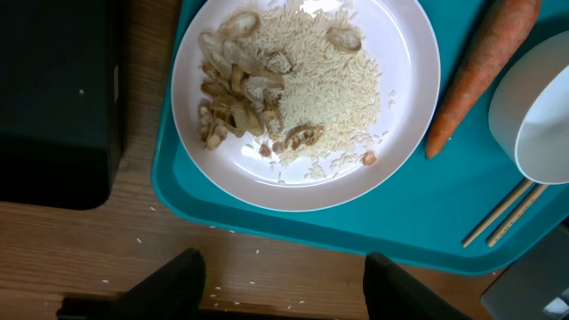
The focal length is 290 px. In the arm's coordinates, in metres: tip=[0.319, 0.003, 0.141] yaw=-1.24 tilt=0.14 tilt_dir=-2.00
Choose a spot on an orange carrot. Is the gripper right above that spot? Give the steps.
Orange carrot: pixel (510, 18)
Going straight down, the gripper lands at: (266, 116)
Gap right in the picture: about 0.153 m
Gap up in the picture: about 0.062 m
Picture right, in the arm's axes = (cos(yaw), sin(yaw)) = (cos(-1.24), sin(-1.24)) = (0.325, -0.946)
Picture up, in the arm's axes = (-sin(yaw), cos(yaw)) = (0.946, 0.325)
Move = gap right * picture right + gap up * picture up = 0.153 * (0.325, -0.946) + 0.062 * (0.946, 0.325) = (0.108, -0.125) m
New position = tip + move = (0.319, 0.003) + (0.108, -0.125) = (0.427, -0.122) m
Length of the move = sqrt(0.108^2 + (-0.125)^2) = 0.165 m
Lined up (within 0.02 m)? 0.165 >= 0.02, so no
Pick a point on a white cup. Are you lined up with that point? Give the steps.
White cup: pixel (526, 94)
Going straight down, the gripper lands at: (266, 116)
Gap right in the picture: about 0.181 m
Gap up in the picture: about 0.015 m
Picture right, in the arm's axes = (cos(yaw), sin(yaw)) = (cos(-1.24), sin(-1.24)) = (0.325, -0.946)
Picture up, in the arm's axes = (-sin(yaw), cos(yaw)) = (0.946, 0.325)
Move = gap right * picture right + gap up * picture up = 0.181 * (0.325, -0.946) + 0.015 * (0.946, 0.325) = (0.073, -0.166) m
New position = tip + move = (0.319, 0.003) + (0.073, -0.166) = (0.392, -0.163) m
Length of the move = sqrt(0.073^2 + (-0.166)^2) = 0.181 m
Lined up (within 0.02 m)? 0.181 >= 0.02, so no
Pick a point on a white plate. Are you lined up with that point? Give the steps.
White plate: pixel (392, 20)
Going straight down, the gripper lands at: (266, 116)
Gap right in the picture: about 0.085 m
Gap up in the picture: about 0.059 m
Picture right, in the arm's axes = (cos(yaw), sin(yaw)) = (cos(-1.24), sin(-1.24)) = (0.325, -0.946)
Picture up, in the arm's axes = (-sin(yaw), cos(yaw)) = (0.946, 0.325)
Move = gap right * picture right + gap up * picture up = 0.085 * (0.325, -0.946) + 0.059 * (0.946, 0.325) = (0.083, -0.061) m
New position = tip + move = (0.319, 0.003) + (0.083, -0.061) = (0.402, -0.058) m
Length of the move = sqrt(0.083^2 + (-0.061)^2) = 0.103 m
Lined up (within 0.02 m)? 0.103 >= 0.02, so no
